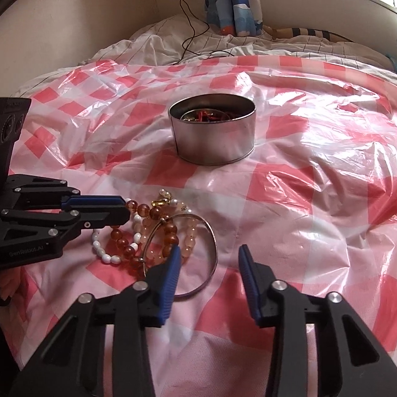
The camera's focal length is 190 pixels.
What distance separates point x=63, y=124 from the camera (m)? 0.284 metres.
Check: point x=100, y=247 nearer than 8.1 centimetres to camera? Nope.
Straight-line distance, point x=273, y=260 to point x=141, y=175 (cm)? 16.2 centimetres.
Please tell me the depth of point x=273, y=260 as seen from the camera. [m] 0.118 metres.
